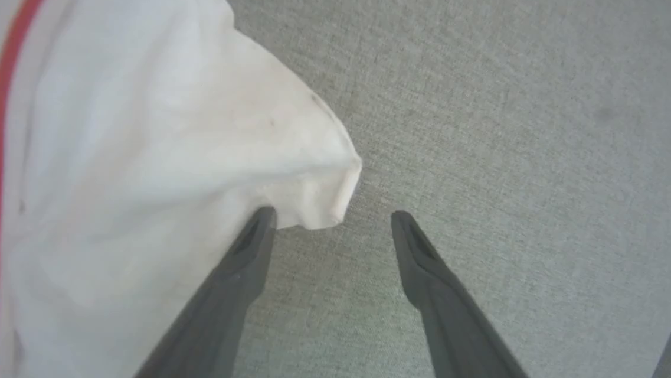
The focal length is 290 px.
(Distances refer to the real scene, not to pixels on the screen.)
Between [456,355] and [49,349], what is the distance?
11.2 cm

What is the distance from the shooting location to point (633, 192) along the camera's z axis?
0.511 feet

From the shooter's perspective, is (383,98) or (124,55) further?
(383,98)

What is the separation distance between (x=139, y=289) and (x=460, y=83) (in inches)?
5.27

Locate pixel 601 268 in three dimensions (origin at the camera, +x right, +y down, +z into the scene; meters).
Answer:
(0.137, 0.041, 0.151)

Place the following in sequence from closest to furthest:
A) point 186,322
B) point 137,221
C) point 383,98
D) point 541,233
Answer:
point 186,322 → point 137,221 → point 383,98 → point 541,233

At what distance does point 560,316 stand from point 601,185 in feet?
0.22

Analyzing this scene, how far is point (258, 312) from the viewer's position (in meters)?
0.10

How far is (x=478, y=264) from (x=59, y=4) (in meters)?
0.17

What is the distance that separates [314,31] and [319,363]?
0.12 meters

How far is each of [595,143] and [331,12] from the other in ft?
0.46

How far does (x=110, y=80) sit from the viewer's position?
0.08 metres

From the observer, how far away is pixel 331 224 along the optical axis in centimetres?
10.3

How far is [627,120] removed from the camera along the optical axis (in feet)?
0.49

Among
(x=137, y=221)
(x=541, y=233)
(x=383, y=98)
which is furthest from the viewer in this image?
(x=541, y=233)

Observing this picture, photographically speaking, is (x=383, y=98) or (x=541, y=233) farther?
(x=541, y=233)

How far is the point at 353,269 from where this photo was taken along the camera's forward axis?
0.11 meters

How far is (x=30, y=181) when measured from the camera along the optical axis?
0.249 ft

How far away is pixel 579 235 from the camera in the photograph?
0.471 ft

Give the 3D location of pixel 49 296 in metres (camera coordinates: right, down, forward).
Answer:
(-0.081, 0.031, 0.077)

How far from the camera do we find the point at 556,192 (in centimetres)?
13.6

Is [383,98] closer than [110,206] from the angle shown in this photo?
No

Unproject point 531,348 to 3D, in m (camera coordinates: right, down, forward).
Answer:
(0.093, 0.076, 0.140)
